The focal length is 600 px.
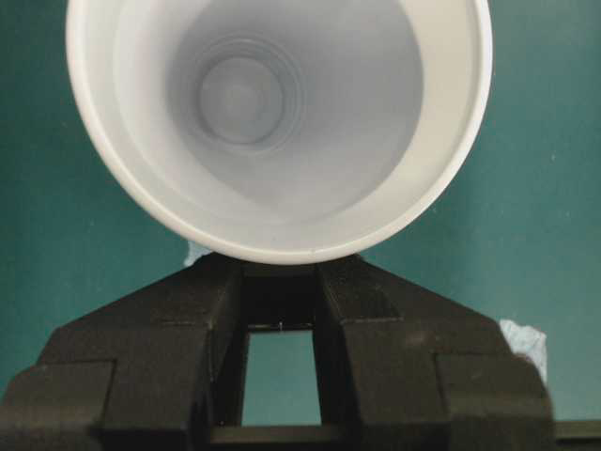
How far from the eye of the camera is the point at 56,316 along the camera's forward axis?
0.223 metres

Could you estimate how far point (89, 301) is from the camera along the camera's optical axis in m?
0.222

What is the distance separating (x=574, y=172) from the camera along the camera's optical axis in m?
0.215

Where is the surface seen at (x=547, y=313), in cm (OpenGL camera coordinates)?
(9.3, -3.2, -21.8)

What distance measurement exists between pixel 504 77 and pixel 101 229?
0.157 meters

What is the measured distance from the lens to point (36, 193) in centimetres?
21.9

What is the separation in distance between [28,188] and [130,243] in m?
0.043

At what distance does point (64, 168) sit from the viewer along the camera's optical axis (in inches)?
8.62

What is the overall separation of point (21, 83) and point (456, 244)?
0.171 meters

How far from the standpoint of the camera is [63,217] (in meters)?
0.220

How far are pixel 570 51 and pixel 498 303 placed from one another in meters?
0.095

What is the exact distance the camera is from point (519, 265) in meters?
0.217

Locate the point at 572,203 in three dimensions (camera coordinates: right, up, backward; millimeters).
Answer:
(102, 8, -216)

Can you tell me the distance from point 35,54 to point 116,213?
6.6 cm

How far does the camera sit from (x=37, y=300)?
0.222m

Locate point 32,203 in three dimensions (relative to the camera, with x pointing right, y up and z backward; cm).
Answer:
(-9.7, 0.9, -21.9)

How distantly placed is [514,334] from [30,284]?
0.593 ft

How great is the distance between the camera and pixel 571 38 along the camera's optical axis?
0.212m
